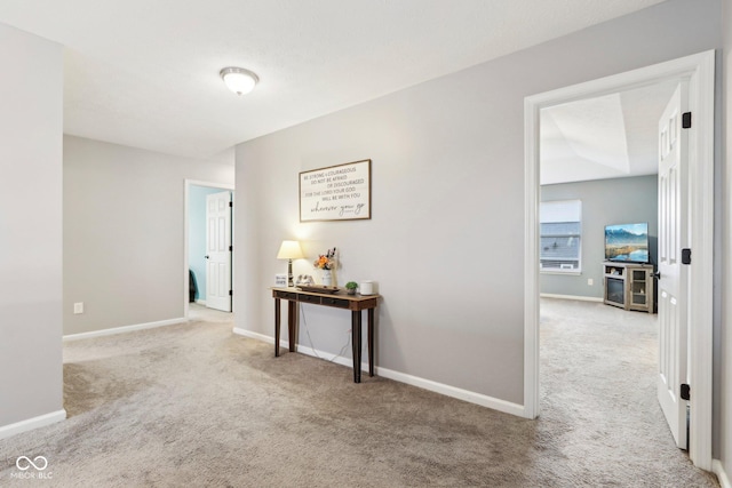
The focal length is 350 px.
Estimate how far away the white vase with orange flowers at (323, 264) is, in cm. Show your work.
Edges: (329, 248), (328, 286)
Physical size ≈ 36.9 cm
Size in pixels = √((329 - 328)² + (286 - 248)²) = 38 px
Depth = focal length × physical size / size in pixels = 350 × 36.9 / 38 = 339.9 cm
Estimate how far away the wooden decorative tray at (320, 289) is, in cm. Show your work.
Edges: (296, 286), (339, 291)
Physical size ≈ 41.1 cm
Size in pixels = √((339 - 296)² + (291 - 286)²) = 43 px
Depth = focal length × physical size / size in pixels = 350 × 41.1 / 43 = 334.5 cm
